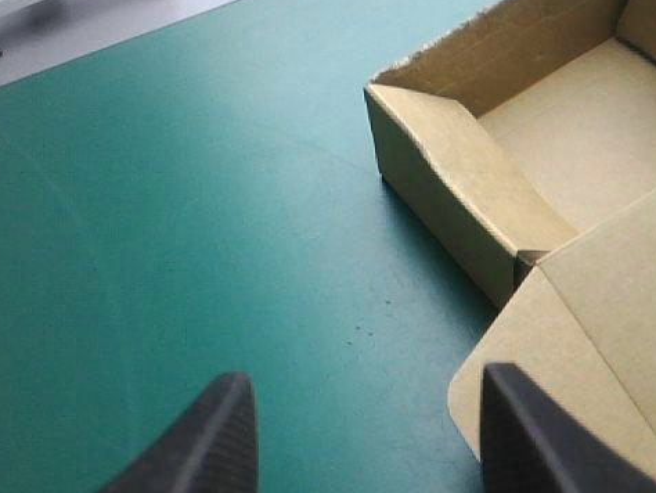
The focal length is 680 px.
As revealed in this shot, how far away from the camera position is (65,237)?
0.61m

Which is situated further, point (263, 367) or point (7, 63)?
point (7, 63)

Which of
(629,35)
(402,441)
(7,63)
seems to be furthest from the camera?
(7,63)

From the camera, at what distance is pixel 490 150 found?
0.53m

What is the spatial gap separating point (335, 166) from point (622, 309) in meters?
0.32

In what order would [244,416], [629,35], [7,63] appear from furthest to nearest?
[7,63], [629,35], [244,416]

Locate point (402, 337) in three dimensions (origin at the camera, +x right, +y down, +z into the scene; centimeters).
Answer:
(5.3, 6.5, 49.0)

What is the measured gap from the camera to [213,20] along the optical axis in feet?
2.41

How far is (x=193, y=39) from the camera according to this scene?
0.72 meters

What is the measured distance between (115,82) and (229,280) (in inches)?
11.32

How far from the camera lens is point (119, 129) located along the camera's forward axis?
66.8cm

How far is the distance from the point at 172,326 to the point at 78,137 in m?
0.25

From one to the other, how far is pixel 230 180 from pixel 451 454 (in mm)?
302

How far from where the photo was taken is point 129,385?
20.24 inches

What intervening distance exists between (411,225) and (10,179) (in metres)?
0.39

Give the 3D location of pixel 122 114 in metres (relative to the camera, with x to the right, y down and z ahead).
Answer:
(-0.200, -0.130, 0.680)

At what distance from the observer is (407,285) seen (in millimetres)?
512

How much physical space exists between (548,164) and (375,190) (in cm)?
14.2

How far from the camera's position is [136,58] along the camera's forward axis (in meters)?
0.72

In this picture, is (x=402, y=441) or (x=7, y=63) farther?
(x=7, y=63)

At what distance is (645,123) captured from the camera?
1.802ft

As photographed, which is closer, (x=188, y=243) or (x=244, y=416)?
(x=244, y=416)

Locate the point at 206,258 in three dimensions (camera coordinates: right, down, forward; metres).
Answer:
(-0.098, 0.010, 0.563)
